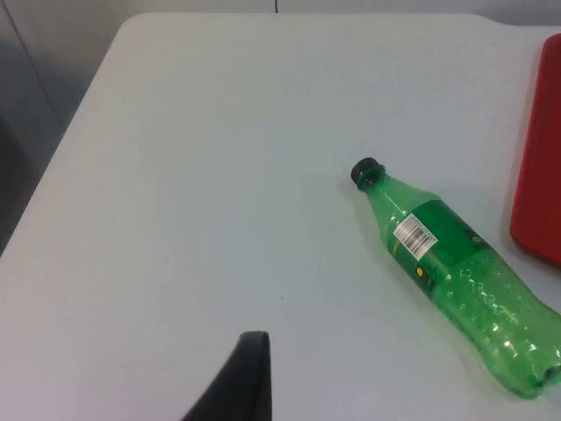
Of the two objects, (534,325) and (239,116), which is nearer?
(534,325)

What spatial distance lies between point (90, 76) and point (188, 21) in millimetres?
215

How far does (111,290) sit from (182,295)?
6.2cm

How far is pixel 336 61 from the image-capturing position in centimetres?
66.1

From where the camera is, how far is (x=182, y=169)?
553mm

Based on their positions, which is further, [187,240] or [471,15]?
[471,15]

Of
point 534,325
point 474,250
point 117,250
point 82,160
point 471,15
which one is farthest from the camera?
point 471,15

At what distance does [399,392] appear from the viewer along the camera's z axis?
0.395 meters

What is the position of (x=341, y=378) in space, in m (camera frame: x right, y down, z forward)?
(0.043, 0.118, 0.403)

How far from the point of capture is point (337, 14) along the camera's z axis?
28.71 inches

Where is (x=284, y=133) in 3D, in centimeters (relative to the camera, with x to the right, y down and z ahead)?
(0.1, -9.4, 58.1)

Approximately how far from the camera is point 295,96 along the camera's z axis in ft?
2.036

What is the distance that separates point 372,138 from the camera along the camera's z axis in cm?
57.0

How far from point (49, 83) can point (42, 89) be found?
0.73 inches

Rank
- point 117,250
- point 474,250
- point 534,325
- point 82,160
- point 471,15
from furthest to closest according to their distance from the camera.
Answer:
point 471,15 > point 82,160 > point 117,250 > point 474,250 > point 534,325

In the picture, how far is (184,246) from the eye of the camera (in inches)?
19.25

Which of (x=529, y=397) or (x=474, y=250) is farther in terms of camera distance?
(x=474, y=250)

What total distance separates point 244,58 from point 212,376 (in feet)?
1.366

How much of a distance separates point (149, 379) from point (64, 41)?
598 mm

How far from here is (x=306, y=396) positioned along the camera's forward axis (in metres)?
0.396

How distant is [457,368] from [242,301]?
0.176m

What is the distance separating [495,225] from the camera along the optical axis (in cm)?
48.8

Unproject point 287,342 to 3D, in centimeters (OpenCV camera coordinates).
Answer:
(0.3, 9.6, 42.4)
